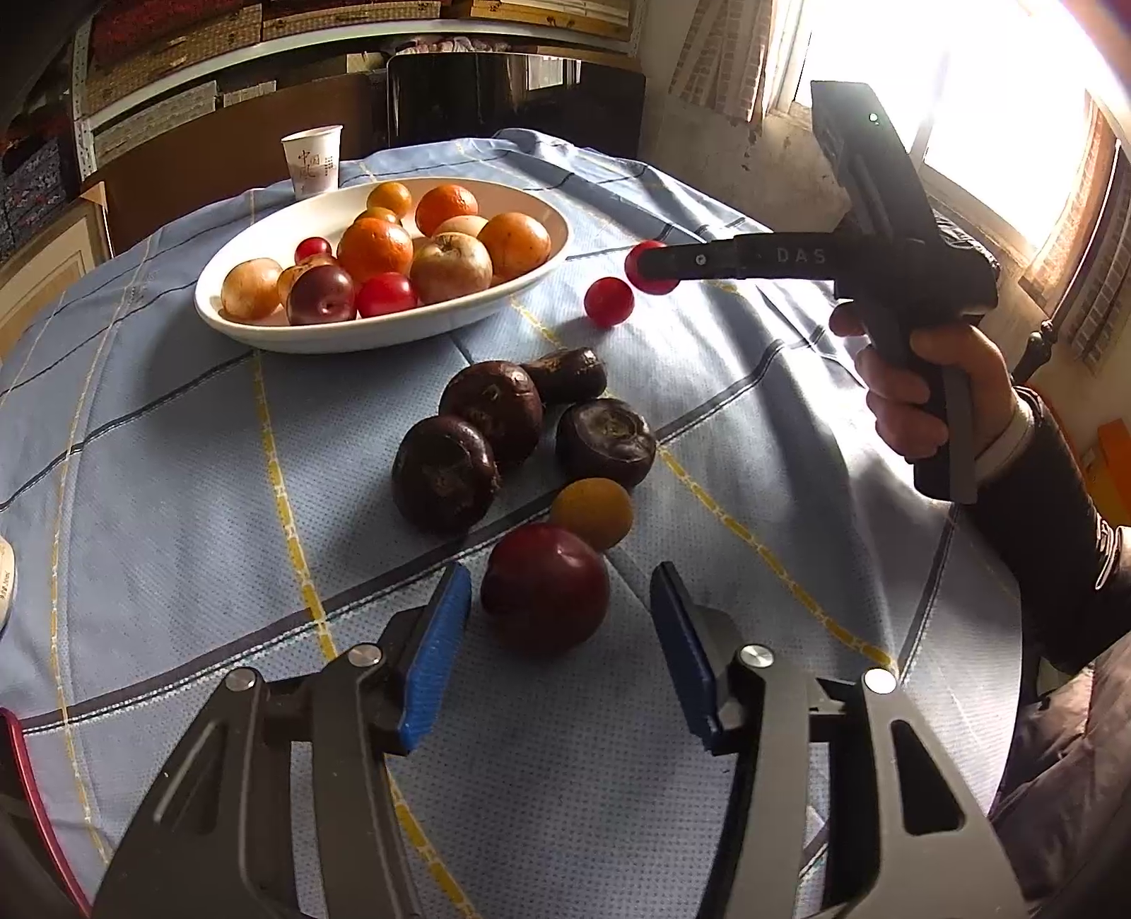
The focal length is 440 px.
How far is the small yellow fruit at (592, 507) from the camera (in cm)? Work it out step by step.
Real size ≈ 2.7 cm
Edges: (563, 489), (629, 530)
Size in pixels = √((629 - 563)² + (530 - 489)²) = 78 px
Distance = focal length · real size / size in pixels = 440 · 2.7 / 78 = 15.2 cm
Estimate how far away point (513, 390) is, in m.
0.155
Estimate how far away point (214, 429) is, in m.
0.165
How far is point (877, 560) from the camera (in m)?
0.158
